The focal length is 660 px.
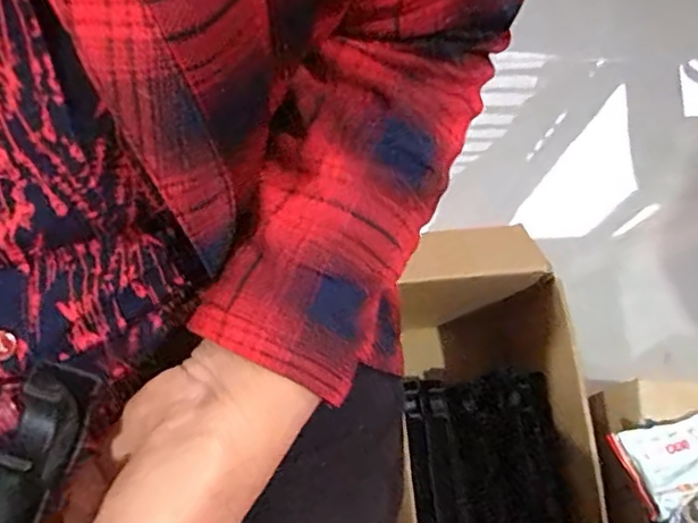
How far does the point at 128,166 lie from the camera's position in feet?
0.68

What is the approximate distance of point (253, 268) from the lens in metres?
0.25

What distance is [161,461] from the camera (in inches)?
8.24

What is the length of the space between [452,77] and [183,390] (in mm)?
170

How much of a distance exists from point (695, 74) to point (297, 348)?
1.54m

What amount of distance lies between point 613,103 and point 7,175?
172.2 centimetres

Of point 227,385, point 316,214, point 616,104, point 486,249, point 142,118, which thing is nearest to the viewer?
point 142,118

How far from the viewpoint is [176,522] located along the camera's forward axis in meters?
0.20

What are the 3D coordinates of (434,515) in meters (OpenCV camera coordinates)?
(0.086, 0.263, 0.680)

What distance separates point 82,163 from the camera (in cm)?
19.4

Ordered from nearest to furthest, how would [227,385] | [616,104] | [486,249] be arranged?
[227,385] → [486,249] → [616,104]

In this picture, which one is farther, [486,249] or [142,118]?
[486,249]

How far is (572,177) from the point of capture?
72.33 inches

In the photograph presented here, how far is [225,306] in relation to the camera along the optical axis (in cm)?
25.1

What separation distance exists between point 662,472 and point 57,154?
62.0cm

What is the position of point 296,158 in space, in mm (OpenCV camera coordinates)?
(-22, -42, 274)

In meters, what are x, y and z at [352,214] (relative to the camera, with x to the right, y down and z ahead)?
(0.000, -0.018, 0.260)

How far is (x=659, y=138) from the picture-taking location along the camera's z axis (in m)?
1.62

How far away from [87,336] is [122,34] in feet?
0.46

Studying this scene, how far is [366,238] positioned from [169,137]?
0.323 ft

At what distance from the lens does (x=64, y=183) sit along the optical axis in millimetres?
201

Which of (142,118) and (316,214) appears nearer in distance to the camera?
(142,118)

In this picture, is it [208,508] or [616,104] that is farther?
[616,104]
